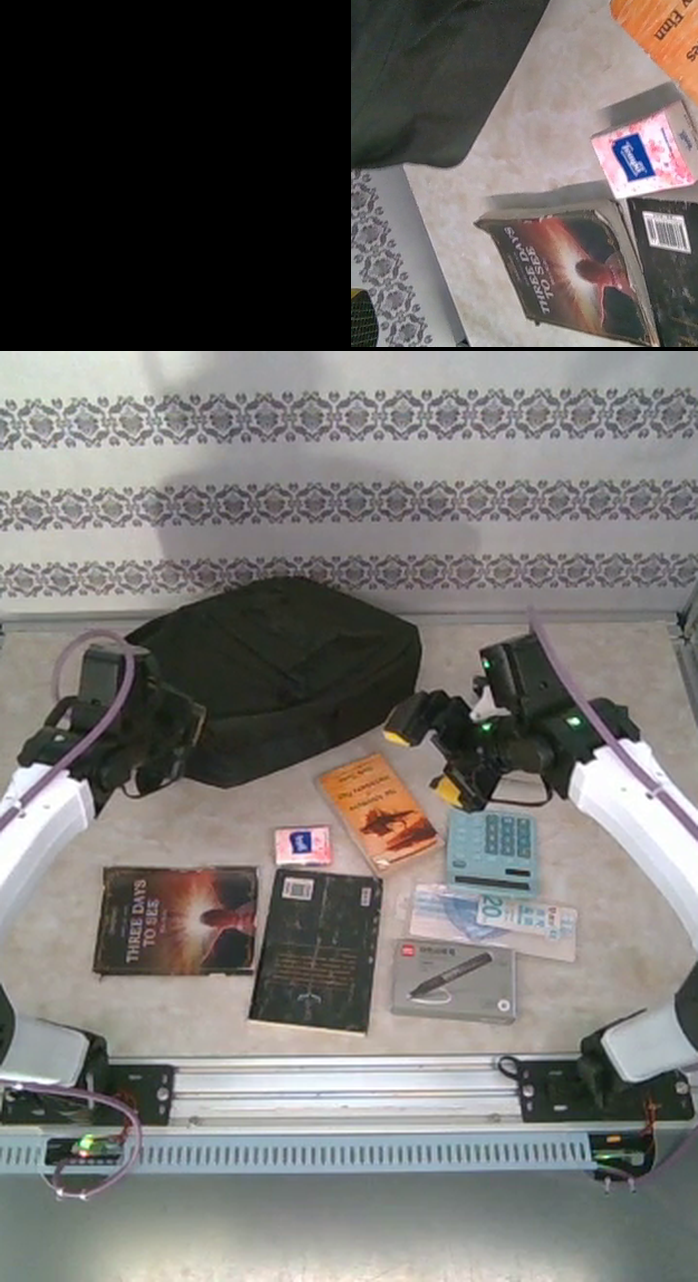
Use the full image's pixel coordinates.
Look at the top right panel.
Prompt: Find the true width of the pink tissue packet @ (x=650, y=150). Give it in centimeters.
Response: 5.2

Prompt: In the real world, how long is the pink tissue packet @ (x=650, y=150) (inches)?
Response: 3.0

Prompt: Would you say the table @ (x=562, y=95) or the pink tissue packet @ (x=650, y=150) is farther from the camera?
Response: table

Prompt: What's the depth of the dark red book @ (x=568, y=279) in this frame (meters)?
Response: 0.447

